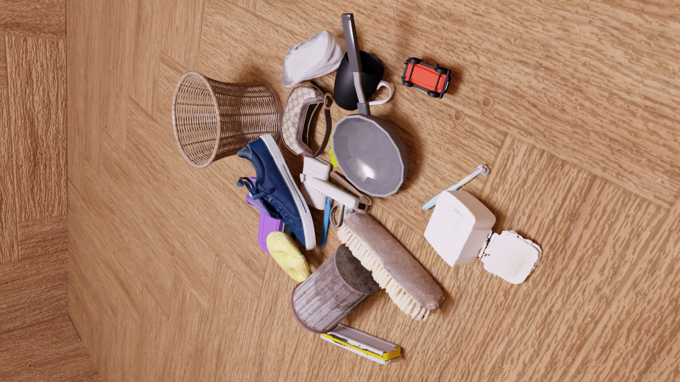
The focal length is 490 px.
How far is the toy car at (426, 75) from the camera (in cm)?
85.6
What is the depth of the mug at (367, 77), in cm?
96.0
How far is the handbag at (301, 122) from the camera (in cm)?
108.9
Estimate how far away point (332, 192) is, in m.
1.03
